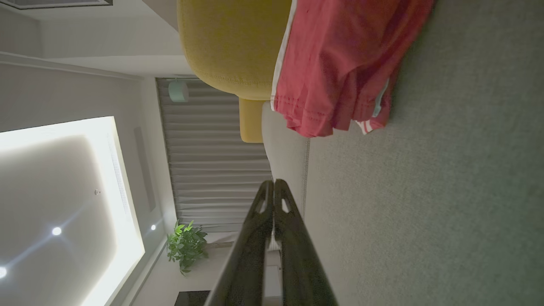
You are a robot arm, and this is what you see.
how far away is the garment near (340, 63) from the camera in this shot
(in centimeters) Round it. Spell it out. Thirteen centimetres.
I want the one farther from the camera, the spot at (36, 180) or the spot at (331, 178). The spot at (36, 180).
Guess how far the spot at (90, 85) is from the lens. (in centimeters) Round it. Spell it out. Two hundred thirty-six centimetres.
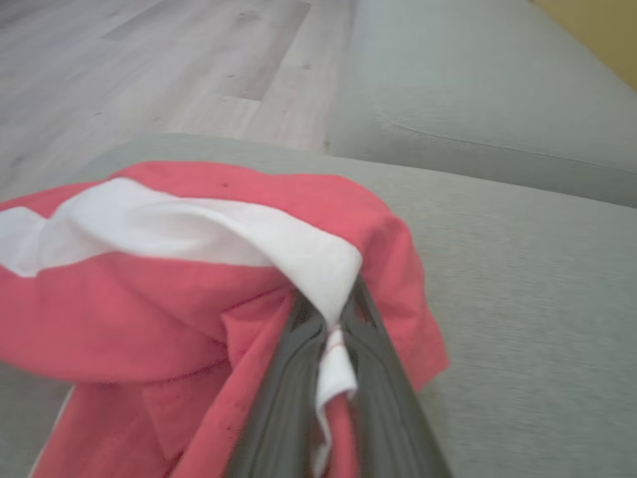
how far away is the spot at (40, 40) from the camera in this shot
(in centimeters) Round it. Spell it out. One hundred twenty-four centimetres.
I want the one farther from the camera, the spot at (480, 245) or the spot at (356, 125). The spot at (356, 125).
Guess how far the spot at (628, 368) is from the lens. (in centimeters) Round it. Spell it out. Seventeen centimetres.
